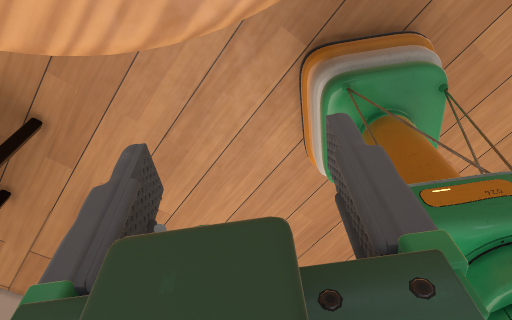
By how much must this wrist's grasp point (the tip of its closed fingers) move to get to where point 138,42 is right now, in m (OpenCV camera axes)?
(-0.156, -0.160, 0.307)

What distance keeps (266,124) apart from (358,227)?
1273mm

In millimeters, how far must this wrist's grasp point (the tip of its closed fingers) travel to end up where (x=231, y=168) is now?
1340

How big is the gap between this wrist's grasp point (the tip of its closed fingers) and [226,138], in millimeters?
1257

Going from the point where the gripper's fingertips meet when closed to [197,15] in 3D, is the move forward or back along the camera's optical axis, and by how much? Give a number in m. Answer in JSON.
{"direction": "forward", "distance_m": 0.287}

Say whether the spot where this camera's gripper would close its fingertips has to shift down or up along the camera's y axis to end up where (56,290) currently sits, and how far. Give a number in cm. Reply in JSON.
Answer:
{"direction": "down", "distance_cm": 3.7}

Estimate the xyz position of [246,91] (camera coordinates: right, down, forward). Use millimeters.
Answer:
(-37, -265, 1294)

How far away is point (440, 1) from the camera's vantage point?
3.745ft

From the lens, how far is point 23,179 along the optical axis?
1.482m

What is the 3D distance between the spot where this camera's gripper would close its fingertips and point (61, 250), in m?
0.082

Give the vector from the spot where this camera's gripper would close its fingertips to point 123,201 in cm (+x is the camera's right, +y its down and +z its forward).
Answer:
(-3.9, 1.8, -3.9)

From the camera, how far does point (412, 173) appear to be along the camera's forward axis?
0.790 m

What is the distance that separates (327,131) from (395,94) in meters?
0.953

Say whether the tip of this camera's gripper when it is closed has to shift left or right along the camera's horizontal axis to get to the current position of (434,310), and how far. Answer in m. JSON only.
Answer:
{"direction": "right", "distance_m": 0.040}

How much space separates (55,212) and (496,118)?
2020 millimetres

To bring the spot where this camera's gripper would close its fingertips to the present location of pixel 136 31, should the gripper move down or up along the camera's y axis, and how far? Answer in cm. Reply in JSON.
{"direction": "up", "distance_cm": 17.1}

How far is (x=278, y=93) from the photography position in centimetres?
130.4

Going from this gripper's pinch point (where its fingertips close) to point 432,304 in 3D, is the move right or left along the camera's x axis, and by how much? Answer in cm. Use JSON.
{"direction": "right", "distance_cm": 4.0}

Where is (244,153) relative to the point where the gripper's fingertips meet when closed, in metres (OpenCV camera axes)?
(-0.042, -0.025, 1.294)

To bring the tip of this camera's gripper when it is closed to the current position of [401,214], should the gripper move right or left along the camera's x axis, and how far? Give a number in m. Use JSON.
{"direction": "right", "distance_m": 0.048}
